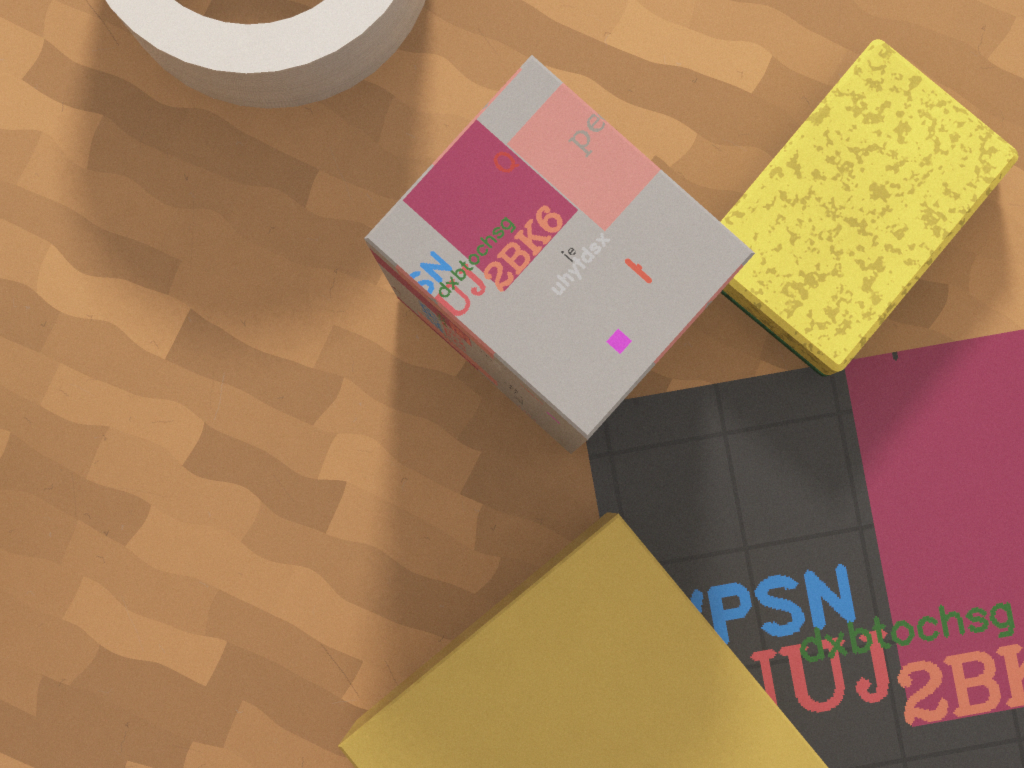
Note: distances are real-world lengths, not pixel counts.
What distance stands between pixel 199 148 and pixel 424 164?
0.237 ft

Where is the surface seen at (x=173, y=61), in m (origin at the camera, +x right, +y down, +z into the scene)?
(-0.102, -0.097, 0.545)

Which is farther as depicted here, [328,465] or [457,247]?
[328,465]

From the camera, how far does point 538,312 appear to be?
1.460ft

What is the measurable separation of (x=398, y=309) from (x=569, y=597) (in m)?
0.120

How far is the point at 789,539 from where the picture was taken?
0.573 m

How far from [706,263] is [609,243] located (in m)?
0.024

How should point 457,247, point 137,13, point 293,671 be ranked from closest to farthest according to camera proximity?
point 457,247 → point 137,13 → point 293,671

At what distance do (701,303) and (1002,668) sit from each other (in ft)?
0.650

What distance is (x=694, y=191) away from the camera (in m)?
0.581

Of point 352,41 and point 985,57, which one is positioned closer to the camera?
point 352,41

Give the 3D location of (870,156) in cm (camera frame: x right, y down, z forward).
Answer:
(10.9, -6.9, 55.5)

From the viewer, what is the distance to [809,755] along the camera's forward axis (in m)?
0.506

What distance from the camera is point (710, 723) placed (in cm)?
50.7

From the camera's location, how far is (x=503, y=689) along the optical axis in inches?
19.98

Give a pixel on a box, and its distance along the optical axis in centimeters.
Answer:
(553, 254), 44.6 centimeters

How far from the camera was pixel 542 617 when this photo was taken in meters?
0.509

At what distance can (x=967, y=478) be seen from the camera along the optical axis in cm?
57.4
